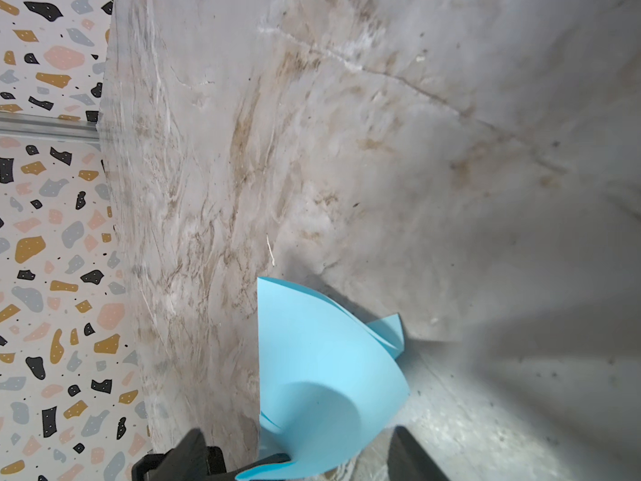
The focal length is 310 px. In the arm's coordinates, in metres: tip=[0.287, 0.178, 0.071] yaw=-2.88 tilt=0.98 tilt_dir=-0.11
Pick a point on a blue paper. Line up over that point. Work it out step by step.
Blue paper: pixel (335, 388)
Spot straight below the gripper: (398, 388)
Offset right in the image ≈ -0.033 m
Offset up in the image ≈ -0.014 m
Image right, in the arm's axes = (cos(yaw), sin(yaw)) = (cos(-2.88), sin(-2.88)) = (-0.966, -0.259)
Image up, in the arm's axes = (-sin(yaw), cos(yaw)) = (0.259, -0.966)
Move = offset right × image right + offset up × image up = -0.033 × (-0.966, -0.259) + (-0.014) × (0.259, -0.966) = (0.028, 0.022) m
Target = tip + move = (0.287, 0.178) + (0.028, 0.022) = (0.315, 0.200) m
Length of the move = √(0.028² + 0.022²) = 0.036 m
Lined up before the move (within 0.02 m)? 0.036 ≥ 0.02, so no
